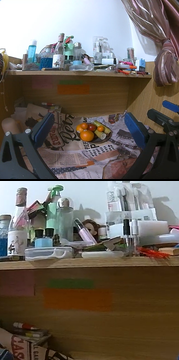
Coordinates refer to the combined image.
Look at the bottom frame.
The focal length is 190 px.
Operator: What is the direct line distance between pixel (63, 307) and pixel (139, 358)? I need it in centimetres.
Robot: about 27.2 cm
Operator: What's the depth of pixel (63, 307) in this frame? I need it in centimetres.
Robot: about 56.8 cm
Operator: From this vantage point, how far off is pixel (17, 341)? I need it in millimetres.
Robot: about 470 mm
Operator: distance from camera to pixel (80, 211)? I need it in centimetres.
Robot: about 56.0 cm
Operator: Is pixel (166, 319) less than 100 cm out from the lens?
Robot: yes
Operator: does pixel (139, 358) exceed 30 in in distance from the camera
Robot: no
